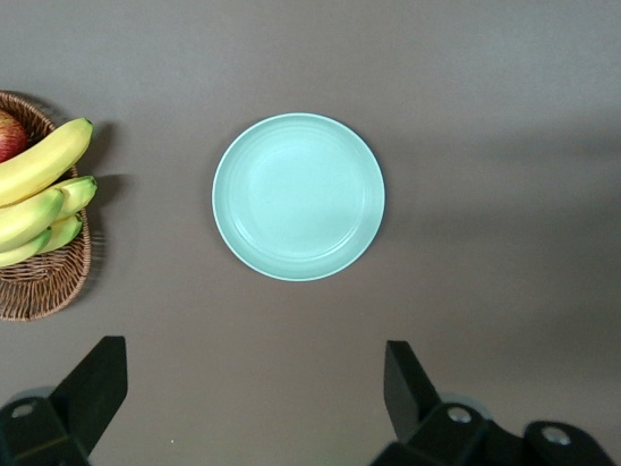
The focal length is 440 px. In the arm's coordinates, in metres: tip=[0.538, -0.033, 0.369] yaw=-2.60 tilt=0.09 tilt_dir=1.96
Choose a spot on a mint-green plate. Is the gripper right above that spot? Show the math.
Mint-green plate: at (297, 183)
Where the gripper would land: (280, 195)
Offset right in the image ≈ 0.021 m
Offset up in the image ≈ 0.014 m
Image right, in the arm's axes = (cos(yaw), sin(yaw)) = (cos(-2.60), sin(-2.60)) = (-0.857, -0.516)
Image up, in the arm's axes = (-sin(yaw), cos(yaw)) = (0.516, -0.857)
Move = offset right * image right + offset up * image up = 0.021 * (-0.857, -0.516) + 0.014 * (0.516, -0.857) = (-0.011, -0.023) m
Goal = tip + move = (0.538, -0.033) + (-0.011, -0.023) = (0.527, -0.056) m
Length of the move = sqrt((-0.011)^2 + (-0.023)^2) = 0.025 m
Lined up (within 0.02 m)? 0.025 >= 0.02, so no
